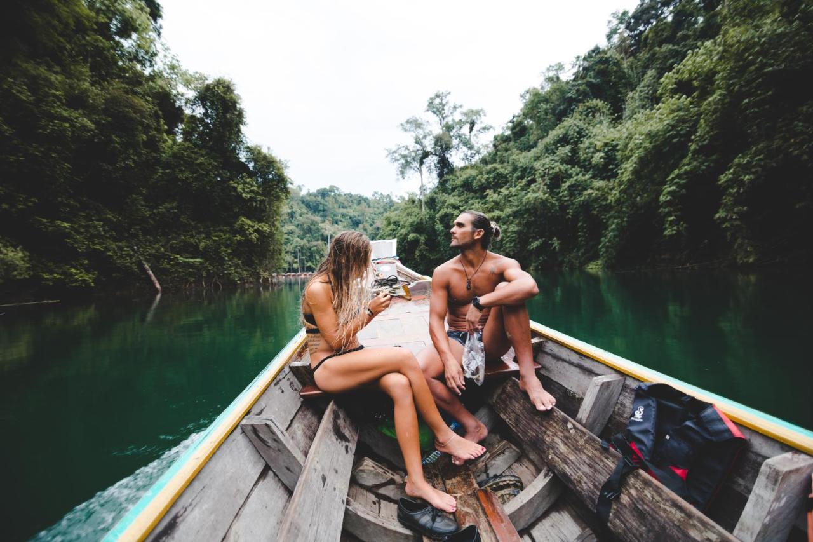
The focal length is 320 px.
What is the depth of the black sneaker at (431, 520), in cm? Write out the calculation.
Edges: (397, 501), (457, 531)
True size across the view ~ 25.5 cm
Size in the image = sqrt((457 - 397)**2 + (531 - 501)**2) = 67 px
Distance = focal length * true size / size in the image = 320 * 25.5 / 67 = 121.8 cm
